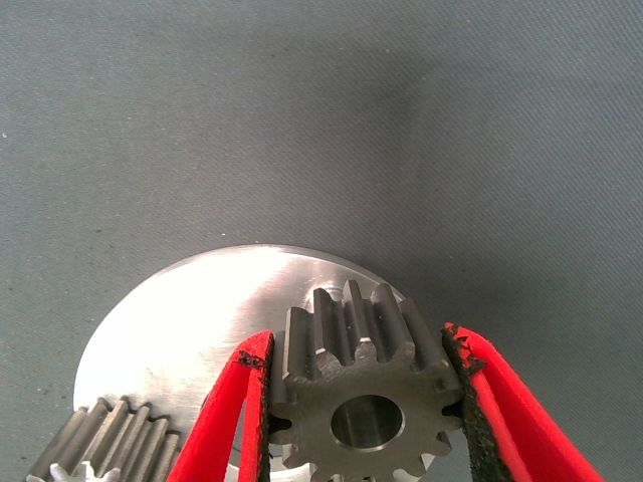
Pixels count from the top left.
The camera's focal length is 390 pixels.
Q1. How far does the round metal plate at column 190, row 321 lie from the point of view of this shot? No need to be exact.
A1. ~13 centimetres

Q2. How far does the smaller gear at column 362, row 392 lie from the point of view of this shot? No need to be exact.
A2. ~8 centimetres

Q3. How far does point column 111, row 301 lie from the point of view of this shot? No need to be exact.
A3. ~13 centimetres

